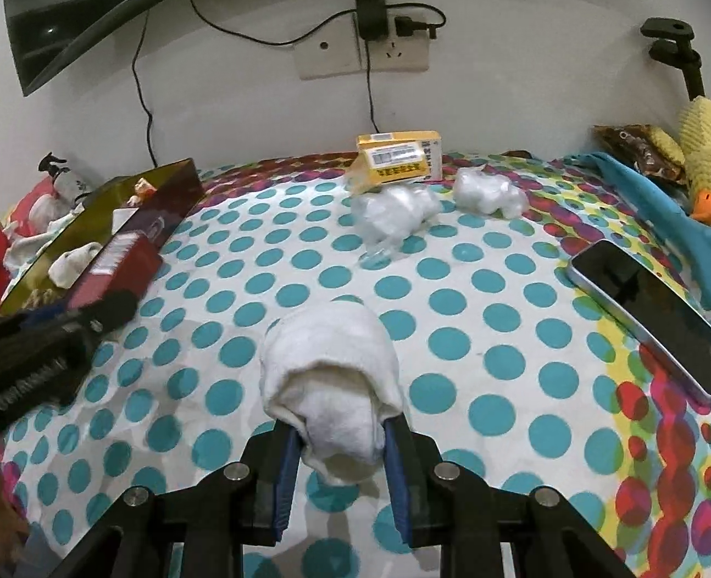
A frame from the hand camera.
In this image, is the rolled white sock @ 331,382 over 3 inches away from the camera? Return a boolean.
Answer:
true
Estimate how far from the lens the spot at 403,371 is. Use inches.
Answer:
The depth is 7.0 inches.
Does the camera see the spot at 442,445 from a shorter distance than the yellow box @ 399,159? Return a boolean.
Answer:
true
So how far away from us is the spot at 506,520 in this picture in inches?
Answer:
Somewhere near 2.3 inches.
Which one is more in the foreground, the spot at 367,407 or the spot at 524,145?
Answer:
Pretty sure it's the spot at 367,407.
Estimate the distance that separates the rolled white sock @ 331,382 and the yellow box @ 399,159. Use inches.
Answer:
8.1 inches
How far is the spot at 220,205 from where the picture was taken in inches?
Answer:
Estimated at 14.8 inches.
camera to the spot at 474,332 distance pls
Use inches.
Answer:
Somewhere near 7.5 inches.
